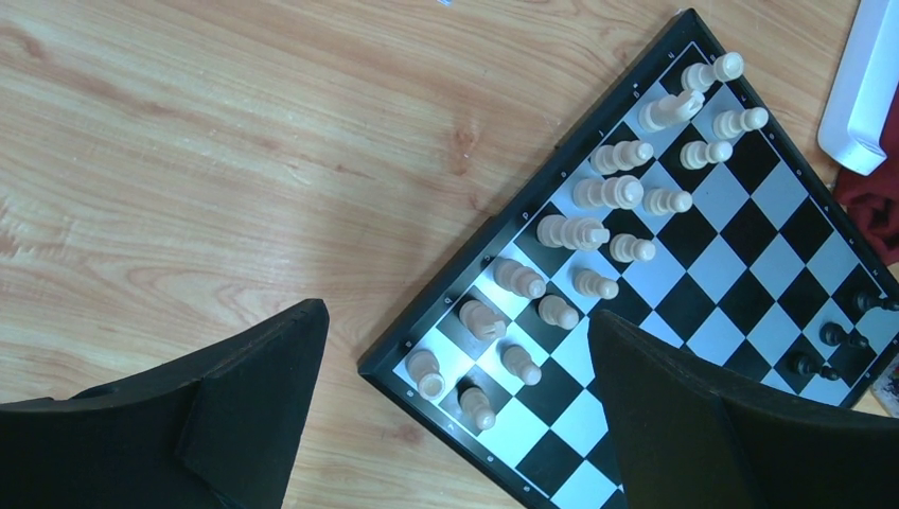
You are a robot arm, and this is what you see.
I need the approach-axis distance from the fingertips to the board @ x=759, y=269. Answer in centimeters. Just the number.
10.2

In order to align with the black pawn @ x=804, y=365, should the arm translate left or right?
right

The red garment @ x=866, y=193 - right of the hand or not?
Yes

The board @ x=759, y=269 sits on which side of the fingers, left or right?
right

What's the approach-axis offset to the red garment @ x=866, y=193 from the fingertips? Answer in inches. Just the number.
5.8

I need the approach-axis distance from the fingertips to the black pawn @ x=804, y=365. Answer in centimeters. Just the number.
6.0

